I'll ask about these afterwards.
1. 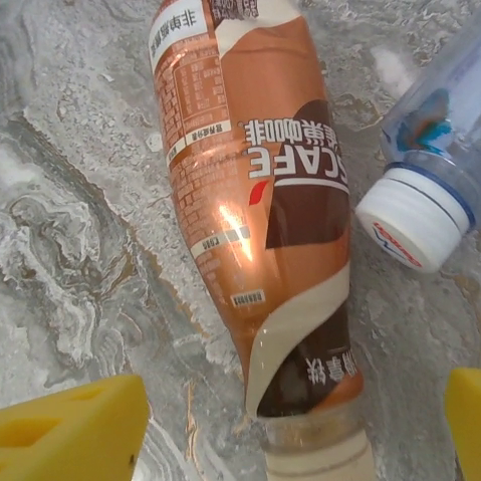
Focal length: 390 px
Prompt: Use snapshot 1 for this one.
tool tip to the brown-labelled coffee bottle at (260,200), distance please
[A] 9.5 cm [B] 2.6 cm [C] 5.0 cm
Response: [C]

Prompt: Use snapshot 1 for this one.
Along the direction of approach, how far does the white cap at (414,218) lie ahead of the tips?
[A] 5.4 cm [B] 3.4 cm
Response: [B]

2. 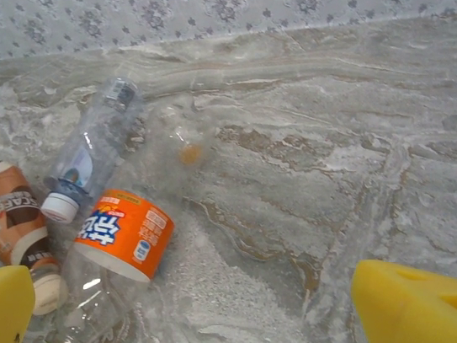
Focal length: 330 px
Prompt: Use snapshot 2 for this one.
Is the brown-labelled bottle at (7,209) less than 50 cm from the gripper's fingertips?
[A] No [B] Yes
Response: [B]

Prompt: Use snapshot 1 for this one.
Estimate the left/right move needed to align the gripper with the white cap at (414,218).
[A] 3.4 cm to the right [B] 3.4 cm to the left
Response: [A]

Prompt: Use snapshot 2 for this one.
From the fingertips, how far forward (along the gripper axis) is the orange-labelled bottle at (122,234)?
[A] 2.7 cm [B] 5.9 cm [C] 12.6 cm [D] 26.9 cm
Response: [C]

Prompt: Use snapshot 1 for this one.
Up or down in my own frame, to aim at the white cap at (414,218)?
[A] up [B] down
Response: [A]

